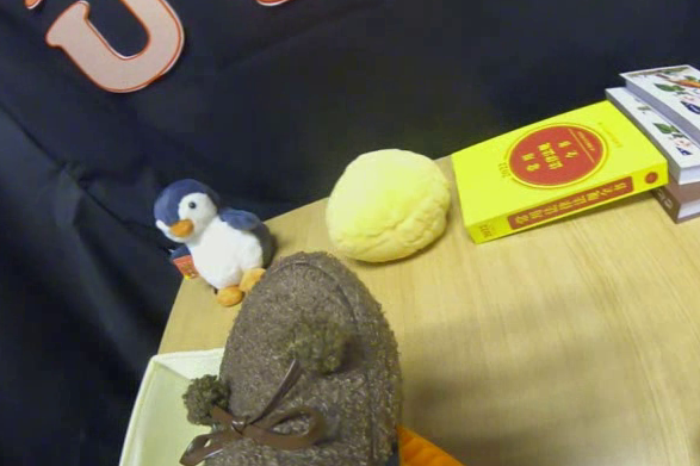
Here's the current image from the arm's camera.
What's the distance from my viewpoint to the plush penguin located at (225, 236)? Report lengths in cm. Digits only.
56.8
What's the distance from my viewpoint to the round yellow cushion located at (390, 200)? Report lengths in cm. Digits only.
46.3
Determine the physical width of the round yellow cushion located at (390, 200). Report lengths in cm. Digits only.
15.2
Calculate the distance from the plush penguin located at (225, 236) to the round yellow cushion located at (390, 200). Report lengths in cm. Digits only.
27.2
